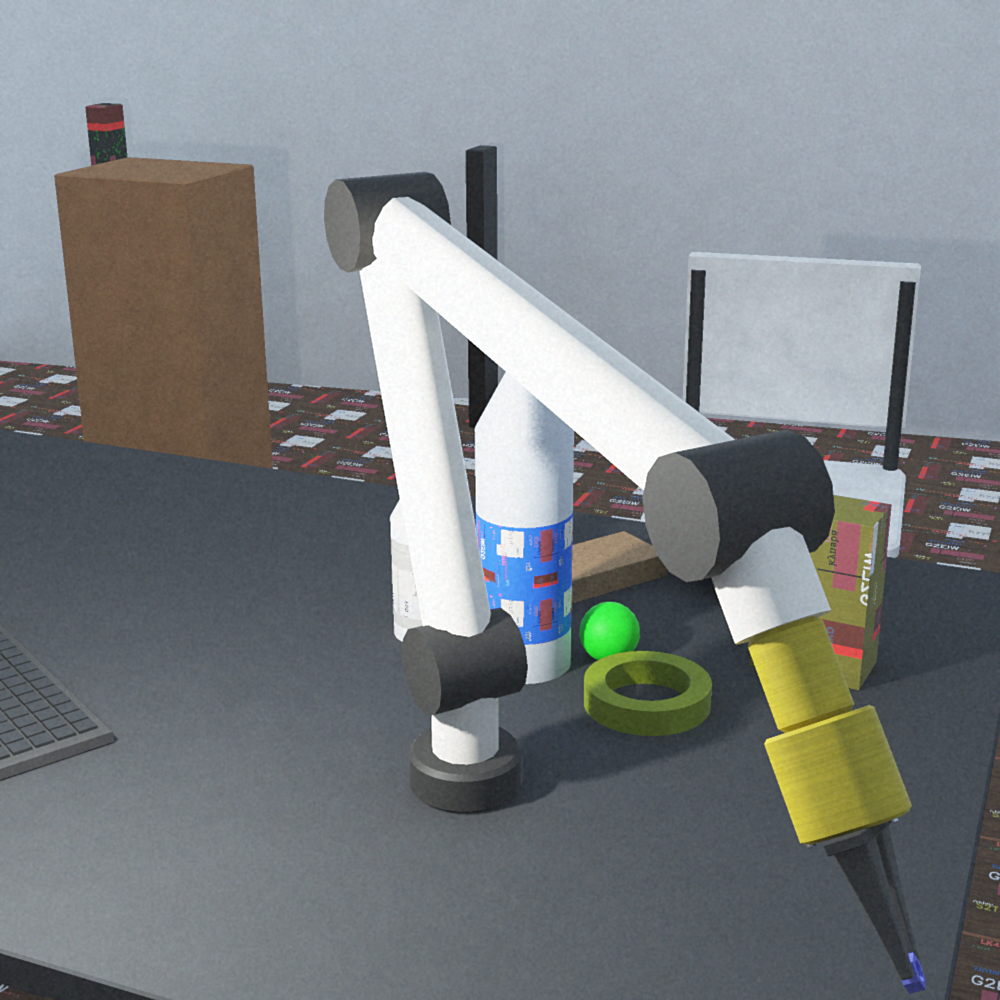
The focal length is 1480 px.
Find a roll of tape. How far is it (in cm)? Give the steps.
Position in the image: (643, 711)
Opposite edges: (584, 693), (710, 693)
Size in the image = 710 - 584 = 126 px
Real size ≈ 11.0 cm
Depth = focal length × real size / size in the image = 1480 × 11.0 / 126 = 129.2 cm
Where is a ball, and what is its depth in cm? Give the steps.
Position in the image: (609, 630)
Opposite edges: (580, 636), (637, 622)
Size in the image = √((637 - 580)² + (636 - 622)²) = 59 px
Real size ≈ 5.4 cm
Depth = focal length × real size / size in the image = 1480 × 5.4 / 59 = 135.5 cm
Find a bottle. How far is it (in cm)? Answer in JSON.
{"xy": [527, 521], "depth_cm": 130.3}
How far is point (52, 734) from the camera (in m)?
1.250
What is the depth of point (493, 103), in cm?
443.1
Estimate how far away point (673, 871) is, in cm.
109.0
